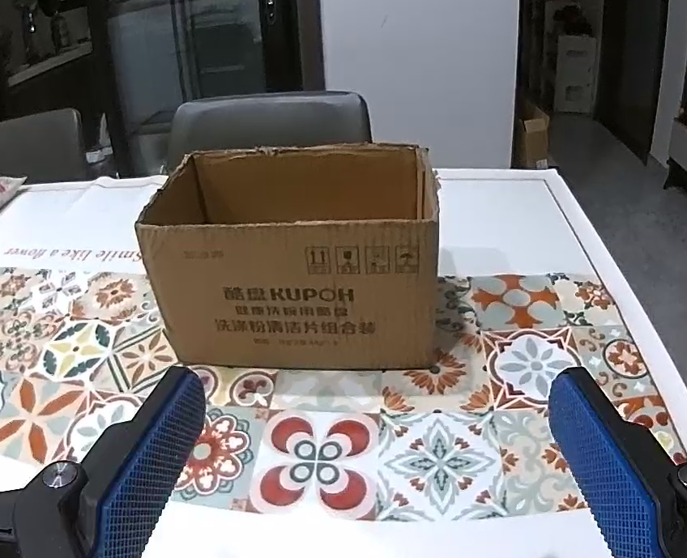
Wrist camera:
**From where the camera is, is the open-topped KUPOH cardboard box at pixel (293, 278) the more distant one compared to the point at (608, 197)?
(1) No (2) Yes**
1

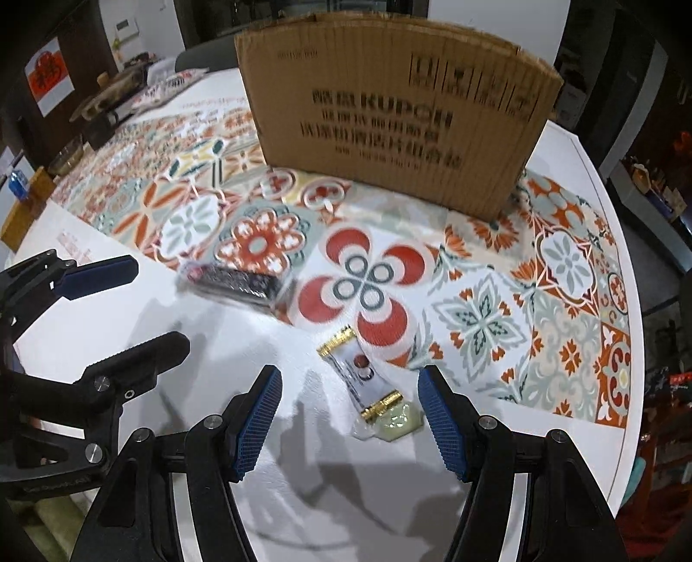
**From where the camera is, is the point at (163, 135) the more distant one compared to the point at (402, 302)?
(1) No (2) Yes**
2

